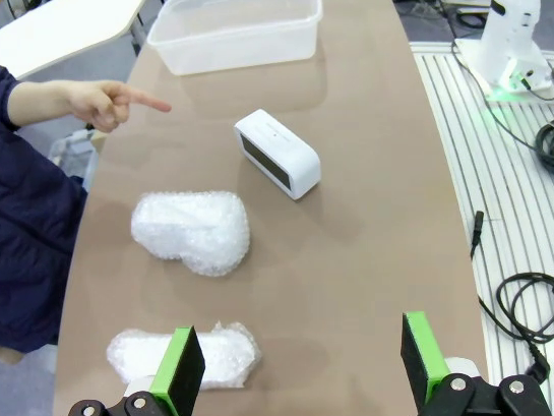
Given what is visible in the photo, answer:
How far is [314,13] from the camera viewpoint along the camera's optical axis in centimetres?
59.1

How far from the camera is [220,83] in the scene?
676 millimetres

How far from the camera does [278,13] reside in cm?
75.1

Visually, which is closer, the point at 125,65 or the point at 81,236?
the point at 81,236

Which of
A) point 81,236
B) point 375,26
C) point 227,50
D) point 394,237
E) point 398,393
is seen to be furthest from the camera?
point 375,26

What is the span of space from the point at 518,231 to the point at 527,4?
0.462 metres

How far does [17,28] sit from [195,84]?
3.949 feet

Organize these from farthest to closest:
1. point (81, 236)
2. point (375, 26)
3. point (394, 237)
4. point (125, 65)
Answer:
point (125, 65) → point (375, 26) → point (81, 236) → point (394, 237)

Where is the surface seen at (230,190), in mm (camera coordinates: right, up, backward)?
(-70, 26, -550)

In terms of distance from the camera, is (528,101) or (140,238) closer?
(140,238)

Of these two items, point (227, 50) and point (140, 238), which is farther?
point (227, 50)

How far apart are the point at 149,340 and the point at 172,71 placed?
0.527 meters

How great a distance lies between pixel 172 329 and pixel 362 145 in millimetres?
384

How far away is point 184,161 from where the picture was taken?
593mm

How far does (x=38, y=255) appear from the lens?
56.2cm

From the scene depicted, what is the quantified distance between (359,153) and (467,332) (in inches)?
11.90

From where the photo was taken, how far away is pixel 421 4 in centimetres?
213.1

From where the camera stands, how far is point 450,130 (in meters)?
0.712

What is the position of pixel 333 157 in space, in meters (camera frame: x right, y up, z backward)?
(0.086, 0.077, -0.553)

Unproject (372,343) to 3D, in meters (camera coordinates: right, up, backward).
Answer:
(0.114, -0.161, -0.412)

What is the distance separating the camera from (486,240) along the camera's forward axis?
1.907 ft

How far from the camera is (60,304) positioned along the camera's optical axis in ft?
2.027

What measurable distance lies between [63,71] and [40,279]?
102.19 inches
